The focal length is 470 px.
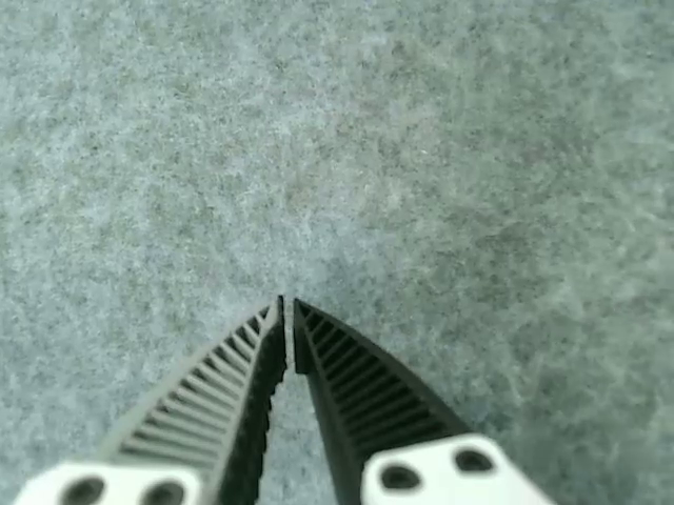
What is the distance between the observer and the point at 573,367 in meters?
0.141

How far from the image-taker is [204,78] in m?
0.171

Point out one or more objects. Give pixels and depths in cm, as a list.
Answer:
- mat (422, 158): 15.8 cm

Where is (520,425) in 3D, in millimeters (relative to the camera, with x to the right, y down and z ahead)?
(54, 50, 139)

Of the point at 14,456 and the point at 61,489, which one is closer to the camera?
the point at 61,489

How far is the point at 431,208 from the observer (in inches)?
6.07

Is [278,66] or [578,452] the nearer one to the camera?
[578,452]

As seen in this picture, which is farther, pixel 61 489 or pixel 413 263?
pixel 413 263

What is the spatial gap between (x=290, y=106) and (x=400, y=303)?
0.256 ft

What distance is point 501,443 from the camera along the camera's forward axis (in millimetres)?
139

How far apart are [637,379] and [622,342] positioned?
0.036 feet

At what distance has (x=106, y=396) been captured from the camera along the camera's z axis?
153 mm

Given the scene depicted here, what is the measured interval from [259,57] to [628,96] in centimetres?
12.5

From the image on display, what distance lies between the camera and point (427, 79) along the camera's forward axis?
0.164m

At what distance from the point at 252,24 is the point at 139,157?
0.207 ft

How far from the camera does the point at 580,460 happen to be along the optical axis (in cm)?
13.6

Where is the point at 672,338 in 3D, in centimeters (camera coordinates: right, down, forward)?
(9.9, 2.5, 14.0)

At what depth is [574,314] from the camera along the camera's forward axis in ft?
0.472
